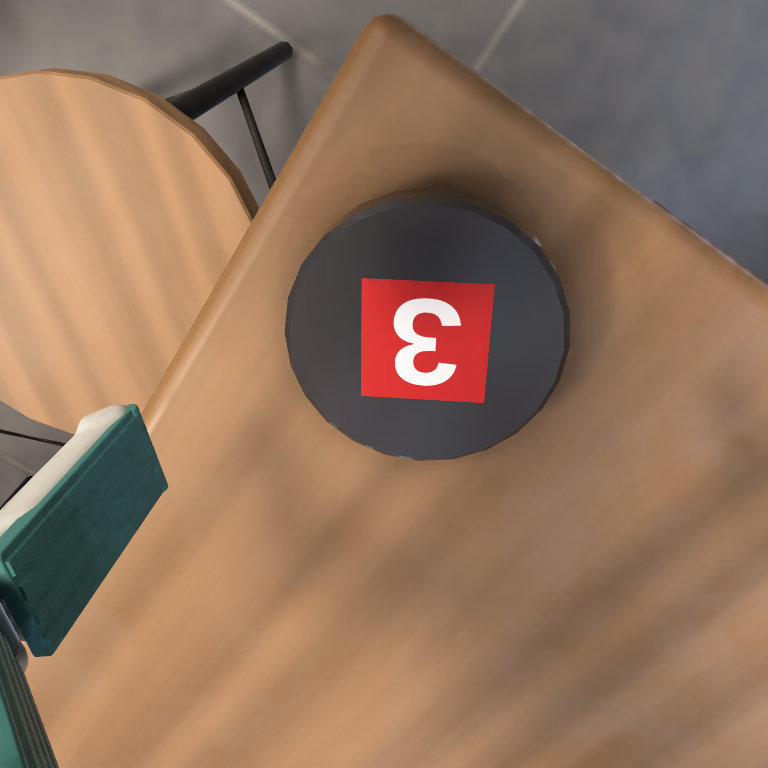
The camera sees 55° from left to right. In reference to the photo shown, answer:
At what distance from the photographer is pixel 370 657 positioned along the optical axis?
314 mm

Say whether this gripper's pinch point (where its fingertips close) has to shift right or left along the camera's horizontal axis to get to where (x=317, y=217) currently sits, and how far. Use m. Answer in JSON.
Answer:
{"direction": "left", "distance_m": 0.034}

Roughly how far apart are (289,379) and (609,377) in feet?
0.360

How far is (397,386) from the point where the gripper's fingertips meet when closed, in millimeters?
67

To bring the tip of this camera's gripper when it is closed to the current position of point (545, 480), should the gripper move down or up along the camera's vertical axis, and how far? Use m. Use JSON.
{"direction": "down", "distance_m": 0.031}

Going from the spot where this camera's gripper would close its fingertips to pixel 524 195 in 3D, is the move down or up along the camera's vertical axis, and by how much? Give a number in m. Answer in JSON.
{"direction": "up", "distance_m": 0.062}

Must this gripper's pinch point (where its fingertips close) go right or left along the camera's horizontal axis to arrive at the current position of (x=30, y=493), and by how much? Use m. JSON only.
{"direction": "left", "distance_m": 0.083}

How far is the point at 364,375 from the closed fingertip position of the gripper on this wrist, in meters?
0.069

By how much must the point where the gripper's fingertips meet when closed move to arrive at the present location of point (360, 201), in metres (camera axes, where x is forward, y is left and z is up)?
(0.057, 0.021, 0.061)

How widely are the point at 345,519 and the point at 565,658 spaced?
0.364 feet

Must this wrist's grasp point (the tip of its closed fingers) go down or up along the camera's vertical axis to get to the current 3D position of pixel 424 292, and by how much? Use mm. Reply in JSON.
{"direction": "up", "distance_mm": 32}

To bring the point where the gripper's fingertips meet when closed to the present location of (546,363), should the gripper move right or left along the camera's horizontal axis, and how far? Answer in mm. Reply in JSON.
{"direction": "right", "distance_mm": 37}

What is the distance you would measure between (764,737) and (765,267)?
31.24 inches

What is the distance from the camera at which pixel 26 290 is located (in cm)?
58.9

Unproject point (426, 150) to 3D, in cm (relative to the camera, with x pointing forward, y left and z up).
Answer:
(22.1, -1.3, 7.0)

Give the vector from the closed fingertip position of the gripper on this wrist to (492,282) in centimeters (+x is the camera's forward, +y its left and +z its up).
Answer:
(4.8, -1.9, 3.5)

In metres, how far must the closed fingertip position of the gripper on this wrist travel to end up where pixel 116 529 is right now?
0.078

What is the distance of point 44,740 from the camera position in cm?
11.2

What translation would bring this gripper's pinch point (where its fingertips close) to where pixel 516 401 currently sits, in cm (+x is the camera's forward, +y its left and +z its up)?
(6.5, -2.9, -0.1)

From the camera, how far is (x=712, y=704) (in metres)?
0.309
